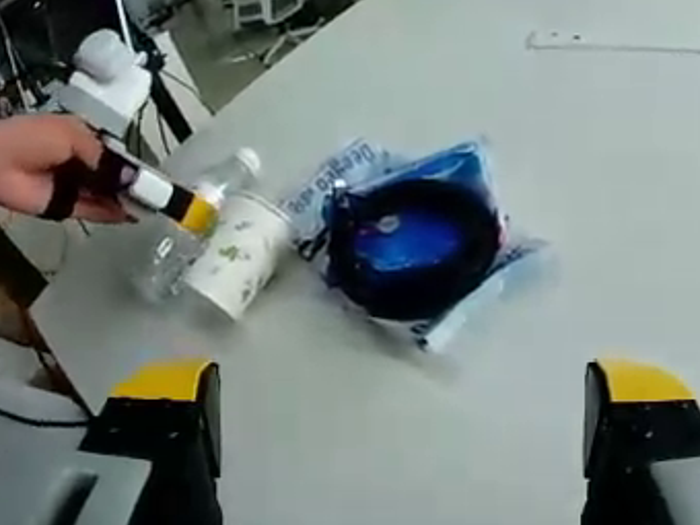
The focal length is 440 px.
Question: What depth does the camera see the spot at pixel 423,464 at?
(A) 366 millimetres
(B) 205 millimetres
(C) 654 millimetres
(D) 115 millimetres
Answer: (B) 205 millimetres

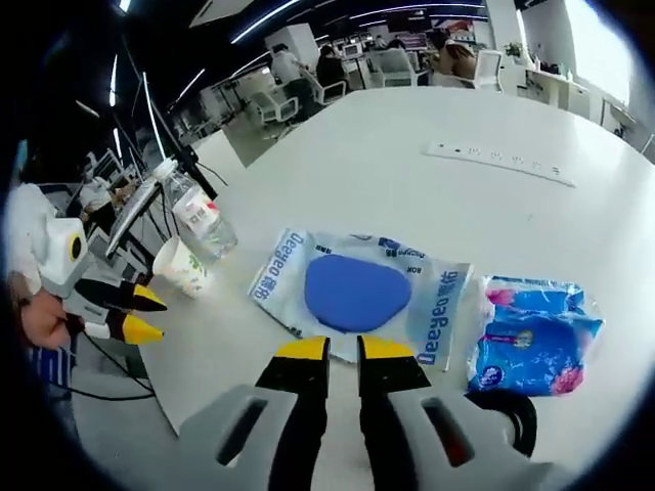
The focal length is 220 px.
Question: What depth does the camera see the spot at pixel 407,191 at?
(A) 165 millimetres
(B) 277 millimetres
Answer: (B) 277 millimetres

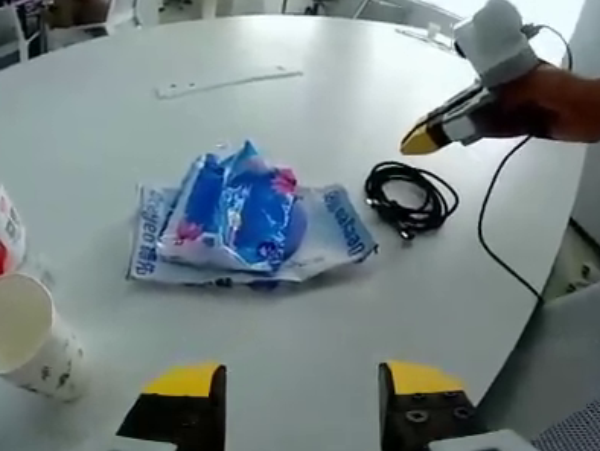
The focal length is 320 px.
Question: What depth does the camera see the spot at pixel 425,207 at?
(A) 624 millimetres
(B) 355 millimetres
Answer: (B) 355 millimetres

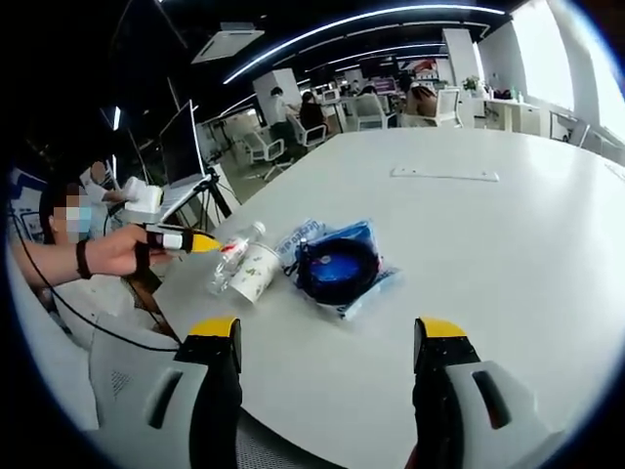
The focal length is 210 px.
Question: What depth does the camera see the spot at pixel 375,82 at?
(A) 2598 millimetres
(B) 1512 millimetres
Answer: (A) 2598 millimetres

